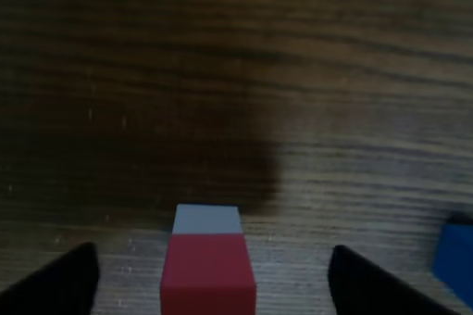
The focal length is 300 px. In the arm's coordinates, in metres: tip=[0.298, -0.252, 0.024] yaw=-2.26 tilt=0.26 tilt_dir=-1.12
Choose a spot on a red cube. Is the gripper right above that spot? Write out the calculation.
Red cube: at (208, 277)
Where the gripper would land: (210, 263)
Gap right in the image ≈ -0.002 m
Gap up in the image ≈ 0.005 m, ignoring height (the point only appears below the landing spot because of the viewpoint)
Image right, in the arm's axes = (cos(yaw), sin(yaw)) = (cos(-2.26), sin(-2.26)) = (-0.636, -0.772)
Image up, in the arm's axes = (-sin(yaw), cos(yaw)) = (0.772, -0.636)
Move = gap right × image right + gap up × image up = -0.002 × (-0.636, -0.772) + 0.005 × (0.772, -0.636) = (0.005, -0.002) m
Target = tip + move = (0.298, -0.252) + (0.005, -0.002) = (0.303, -0.254) m
Length of the move = √(0.005² + (-0.002)²) = 0.005 m
Lined up (within 0.02 m)? 0.005 < 0.02, so yes
